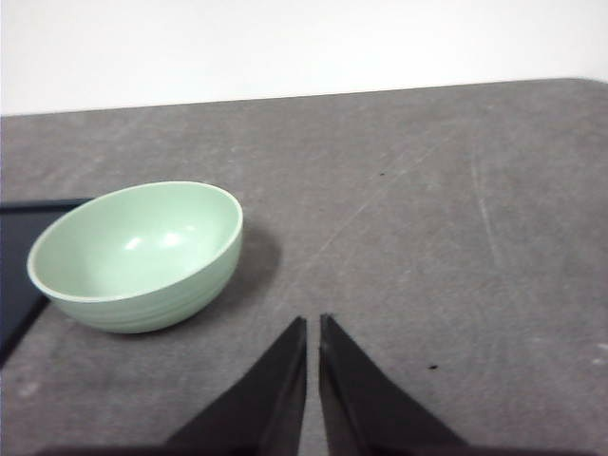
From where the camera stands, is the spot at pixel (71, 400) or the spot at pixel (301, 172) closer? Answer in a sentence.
Comparing the spot at pixel (71, 400) with the spot at pixel (301, 172), the nearer to the camera is the spot at pixel (71, 400).
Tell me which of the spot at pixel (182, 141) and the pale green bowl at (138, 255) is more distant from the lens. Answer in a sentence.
Between the spot at pixel (182, 141) and the pale green bowl at (138, 255), the more distant from the lens is the spot at pixel (182, 141).
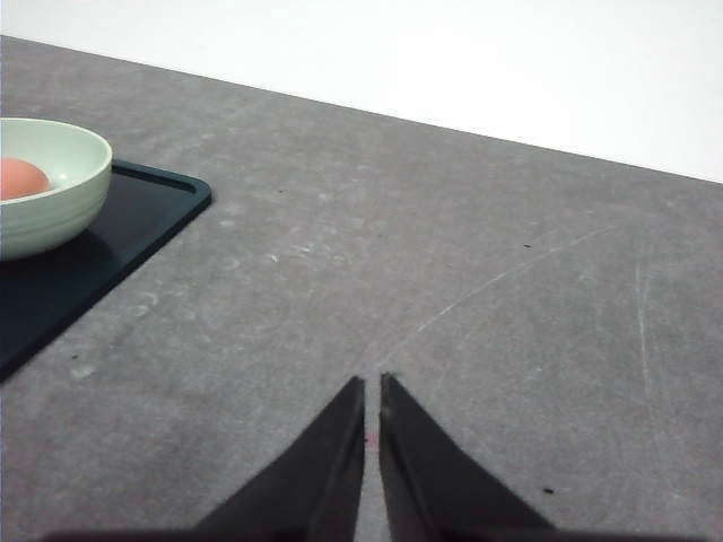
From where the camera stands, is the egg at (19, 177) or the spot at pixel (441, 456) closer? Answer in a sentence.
Comparing the egg at (19, 177) with the spot at pixel (441, 456), the nearer to the camera is the spot at pixel (441, 456).
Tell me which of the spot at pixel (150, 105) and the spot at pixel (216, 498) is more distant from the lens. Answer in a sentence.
Between the spot at pixel (150, 105) and the spot at pixel (216, 498), the more distant from the lens is the spot at pixel (150, 105).
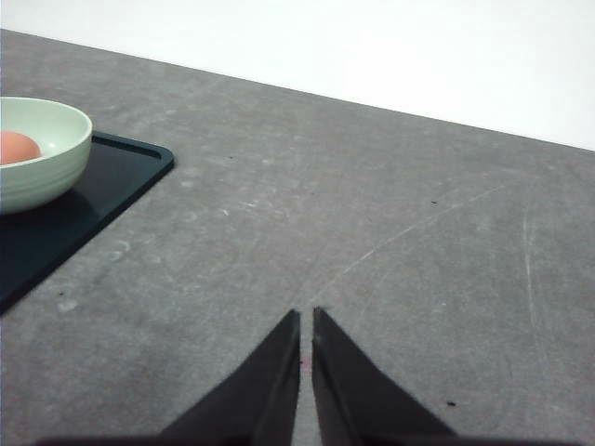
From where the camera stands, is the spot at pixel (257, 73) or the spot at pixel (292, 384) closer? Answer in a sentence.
Comparing the spot at pixel (257, 73) with the spot at pixel (292, 384), the nearer to the camera is the spot at pixel (292, 384).
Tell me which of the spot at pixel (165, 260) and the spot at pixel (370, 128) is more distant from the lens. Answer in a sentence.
Between the spot at pixel (165, 260) and the spot at pixel (370, 128), the more distant from the lens is the spot at pixel (370, 128).
